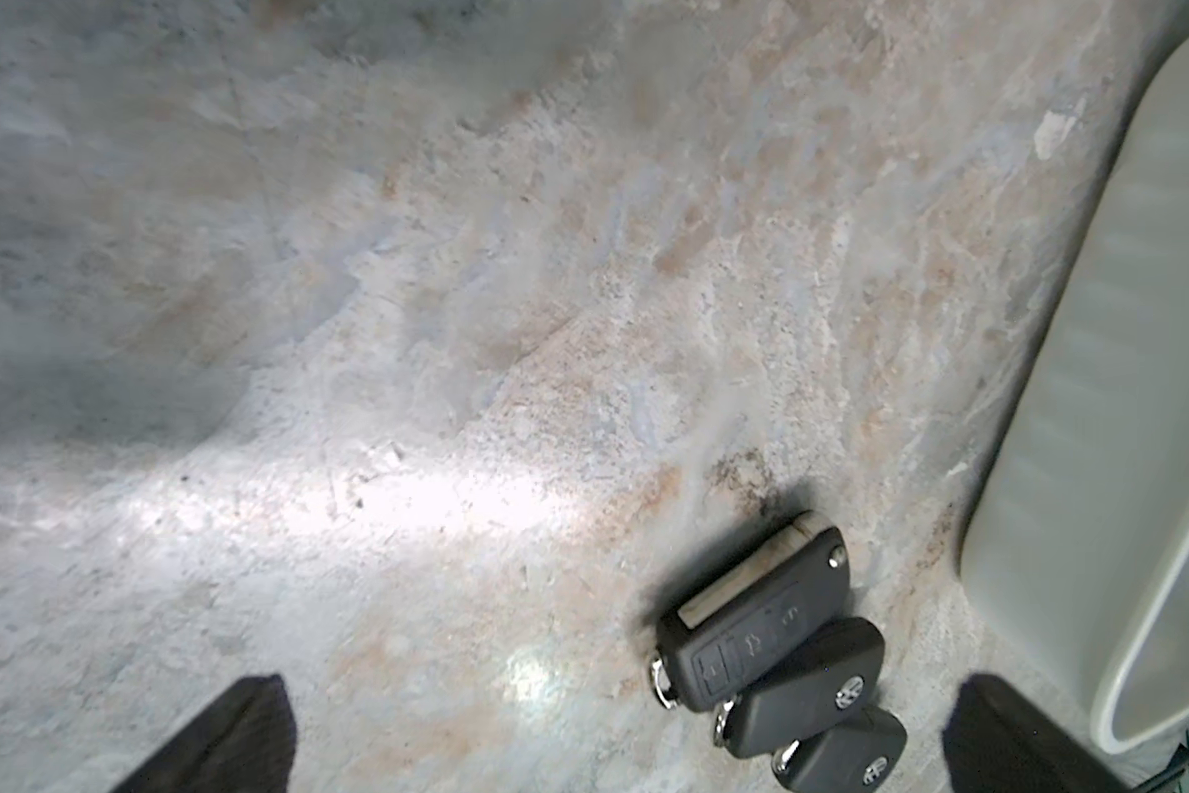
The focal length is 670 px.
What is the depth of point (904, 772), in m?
0.311
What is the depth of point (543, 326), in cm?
14.2
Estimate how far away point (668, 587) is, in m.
0.189
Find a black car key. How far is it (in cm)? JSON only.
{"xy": [781, 595], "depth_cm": 18.8}
